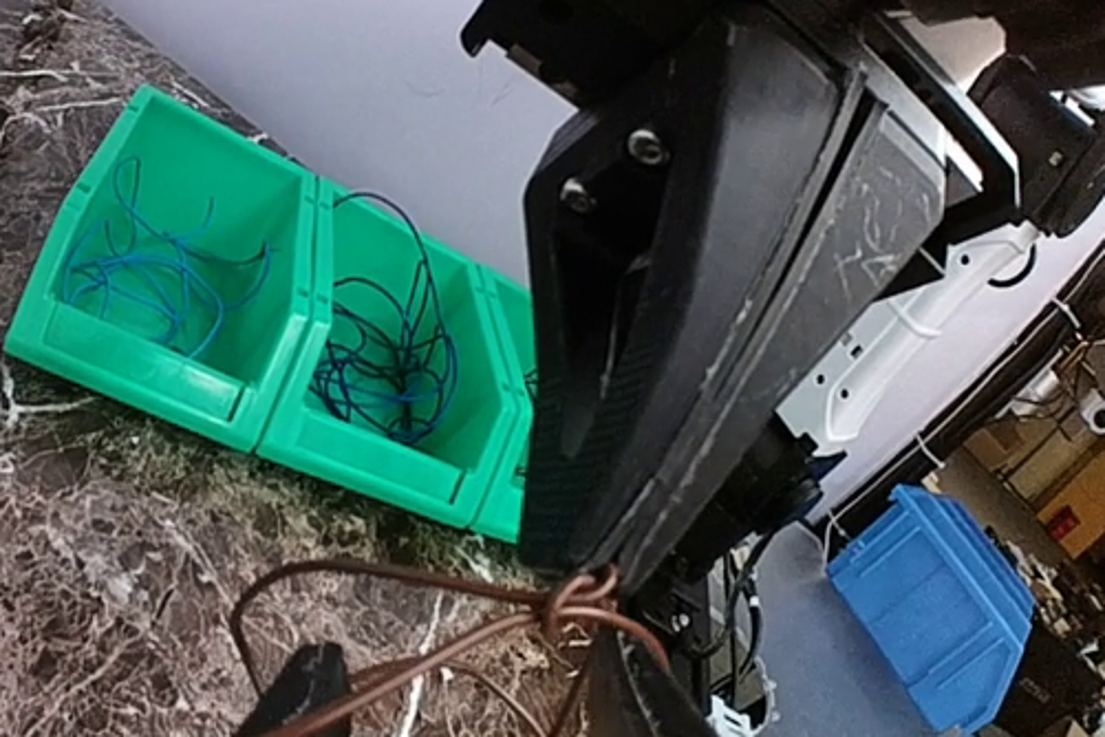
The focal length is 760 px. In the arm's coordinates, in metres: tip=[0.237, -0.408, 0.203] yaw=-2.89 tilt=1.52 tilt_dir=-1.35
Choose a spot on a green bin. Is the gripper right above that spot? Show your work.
Green bin: pixel (204, 186)
Spot straight below the gripper: (471, 673)
Gap right in the picture ≈ -0.090 m
Gap up in the picture ≈ 0.344 m
Picture right, in the arm's axes = (cos(yaw), sin(yaw)) = (cos(-2.89), sin(-2.89)) = (-0.969, -0.249)
Picture up, in the arm's axes = (-sin(yaw), cos(yaw)) = (0.249, -0.969)
Move = gap right × picture right + gap up × picture up = -0.090 × (-0.969, -0.249) + 0.344 × (0.249, -0.969) = (0.173, -0.311) m
Target = tip + move = (0.237, -0.408) + (0.173, -0.311) = (0.410, -0.719) m
Length of the move = √(0.173² + (-0.311)²) = 0.356 m
Lined up (within 0.02 m)? 0.356 ≥ 0.02, so no
